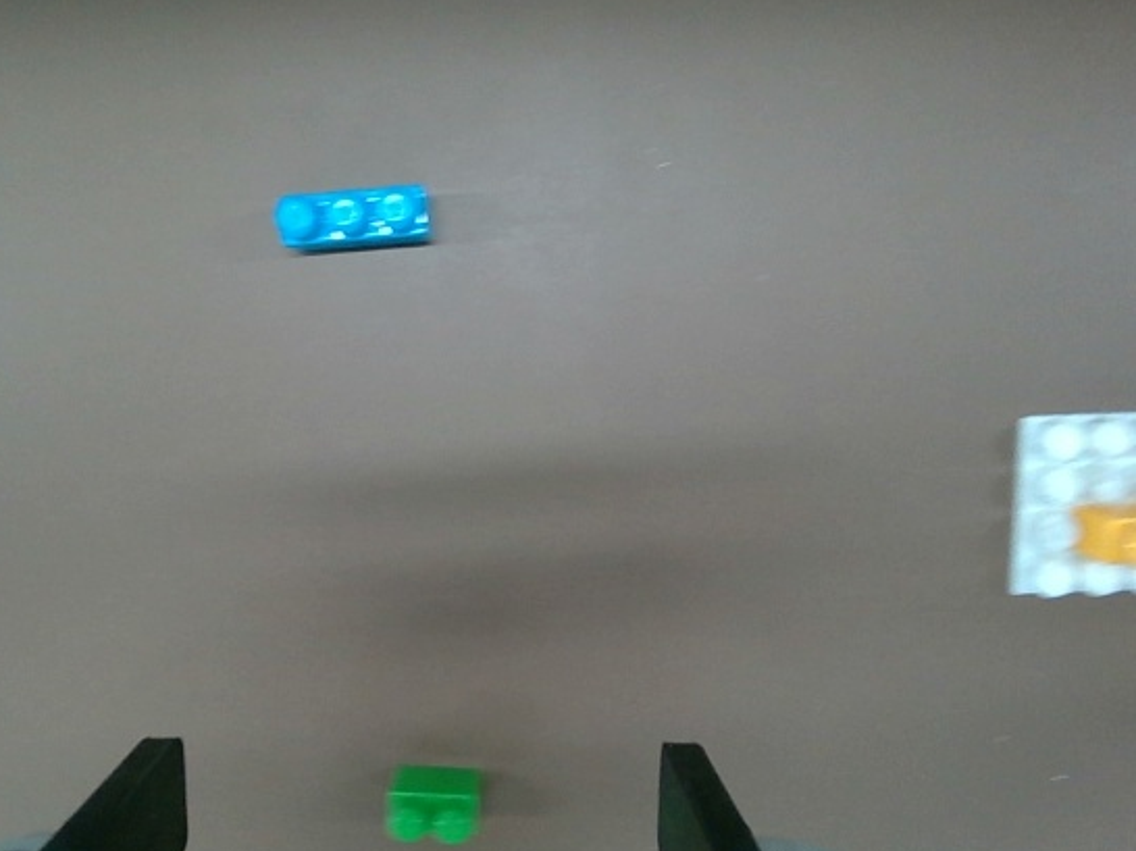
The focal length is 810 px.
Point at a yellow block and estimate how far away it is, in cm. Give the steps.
Location: (1105, 525)
Endpoints: (1103, 506), (1103, 560)
Span in the image = 560 - 506 = 54 px
True span ~ 3.7 cm
Depth = focal length * true span / span in the image = 810 * 3.7 / 54 = 55.5 cm
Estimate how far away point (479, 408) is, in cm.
57.3
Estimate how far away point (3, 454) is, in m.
0.597
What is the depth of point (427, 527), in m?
0.589
